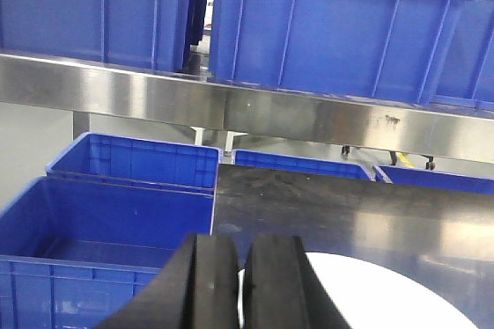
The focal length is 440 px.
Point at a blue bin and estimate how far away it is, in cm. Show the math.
Pixel: (366, 37)
Endpoints: (214, 19), (449, 43)
Apparent size = sqrt((449 - 214)**2 + (43 - 19)**2) = 236 px
Actual size ~ 32.2 cm
Depth = focal length * actual size / apparent size = 440 * 32.2 / 236 = 60.0 cm
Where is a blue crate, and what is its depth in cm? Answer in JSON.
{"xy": [30, 279], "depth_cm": 76.2}
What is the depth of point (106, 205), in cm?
108.8
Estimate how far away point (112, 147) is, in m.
1.386
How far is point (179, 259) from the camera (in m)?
0.102
